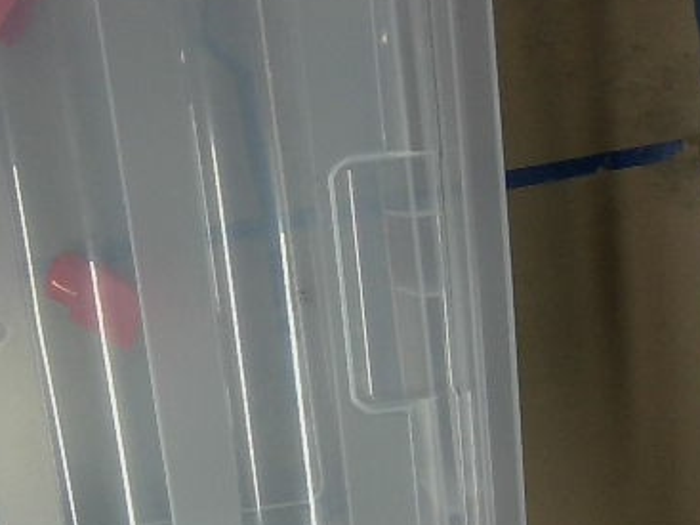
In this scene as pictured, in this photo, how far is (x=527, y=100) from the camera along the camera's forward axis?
18.71 inches

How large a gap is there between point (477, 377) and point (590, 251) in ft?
0.66

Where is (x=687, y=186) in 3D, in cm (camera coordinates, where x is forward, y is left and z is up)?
(49.1, -18.0, 4.0)

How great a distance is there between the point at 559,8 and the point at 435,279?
0.738ft

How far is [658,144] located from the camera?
1.594 feet

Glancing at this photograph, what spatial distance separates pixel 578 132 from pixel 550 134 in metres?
0.01

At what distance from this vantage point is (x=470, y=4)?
299 mm

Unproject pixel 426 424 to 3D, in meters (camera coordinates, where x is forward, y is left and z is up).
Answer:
(0.315, -0.027, -0.058)

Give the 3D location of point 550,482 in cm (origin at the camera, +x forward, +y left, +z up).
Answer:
(50.6, -11.4, -12.5)

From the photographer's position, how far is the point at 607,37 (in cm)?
47.5

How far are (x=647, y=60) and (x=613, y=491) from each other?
0.780 feet

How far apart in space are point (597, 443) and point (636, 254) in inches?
4.25

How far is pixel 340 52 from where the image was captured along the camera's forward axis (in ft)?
0.98

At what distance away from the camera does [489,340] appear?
1.025ft

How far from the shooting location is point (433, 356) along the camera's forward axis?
312 millimetres

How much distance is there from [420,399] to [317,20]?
13.5cm

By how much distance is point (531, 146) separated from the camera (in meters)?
0.48

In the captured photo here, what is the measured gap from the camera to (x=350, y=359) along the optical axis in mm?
311
